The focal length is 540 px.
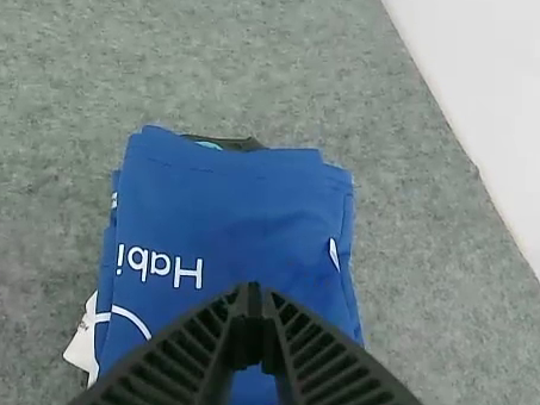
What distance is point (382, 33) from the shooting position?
1.986ft

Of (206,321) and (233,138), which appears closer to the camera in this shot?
(206,321)

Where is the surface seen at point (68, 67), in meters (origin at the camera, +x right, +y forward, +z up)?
(-0.158, 0.435, 0.106)

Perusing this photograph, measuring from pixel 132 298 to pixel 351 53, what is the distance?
374 millimetres

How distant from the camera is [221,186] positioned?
1.156 feet

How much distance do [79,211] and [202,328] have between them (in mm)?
293

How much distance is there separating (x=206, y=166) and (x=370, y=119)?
23.3cm

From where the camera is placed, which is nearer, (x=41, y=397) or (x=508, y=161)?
(x=41, y=397)

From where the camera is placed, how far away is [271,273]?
1.123 ft

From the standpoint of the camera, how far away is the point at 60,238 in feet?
1.199

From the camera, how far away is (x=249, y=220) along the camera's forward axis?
1.150 ft

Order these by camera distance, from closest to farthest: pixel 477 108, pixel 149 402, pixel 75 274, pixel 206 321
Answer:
pixel 149 402
pixel 206 321
pixel 75 274
pixel 477 108

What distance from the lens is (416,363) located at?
417mm

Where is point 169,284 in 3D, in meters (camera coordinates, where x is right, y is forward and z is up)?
(-0.060, 0.325, -0.049)

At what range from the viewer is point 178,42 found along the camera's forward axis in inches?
19.26

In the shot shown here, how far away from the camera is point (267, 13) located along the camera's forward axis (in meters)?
0.551

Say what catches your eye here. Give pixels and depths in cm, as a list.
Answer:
- folded blue shirt (225, 223): 34.7 cm

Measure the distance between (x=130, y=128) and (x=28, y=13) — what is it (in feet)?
0.417
